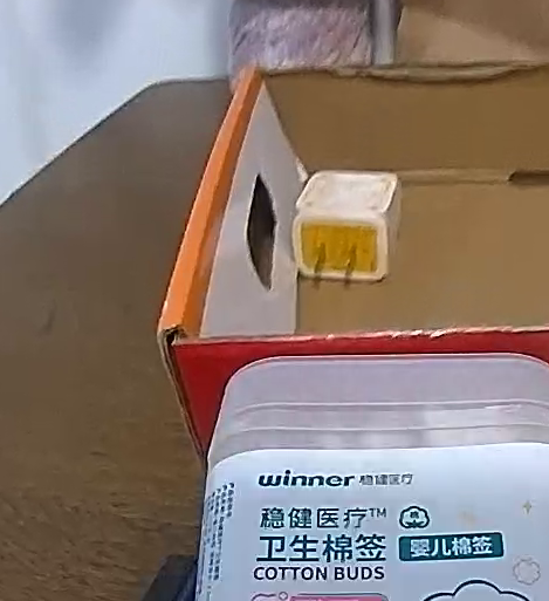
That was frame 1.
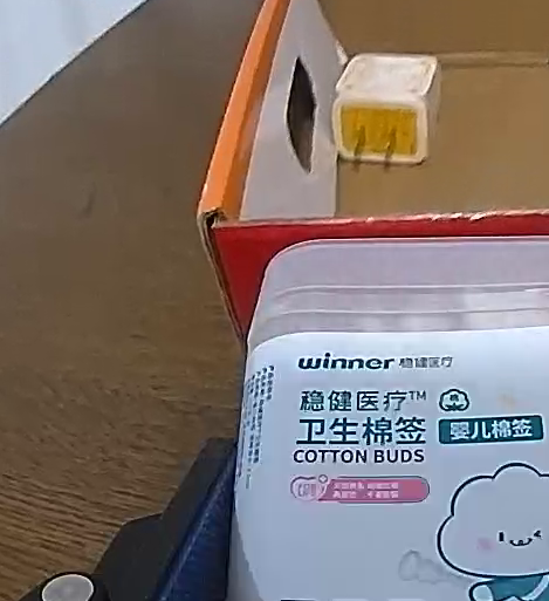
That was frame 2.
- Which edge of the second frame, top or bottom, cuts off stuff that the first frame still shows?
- Top
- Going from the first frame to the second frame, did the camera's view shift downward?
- Yes
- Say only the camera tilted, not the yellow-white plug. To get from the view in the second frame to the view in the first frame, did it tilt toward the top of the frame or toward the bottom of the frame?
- Toward the top of the frame
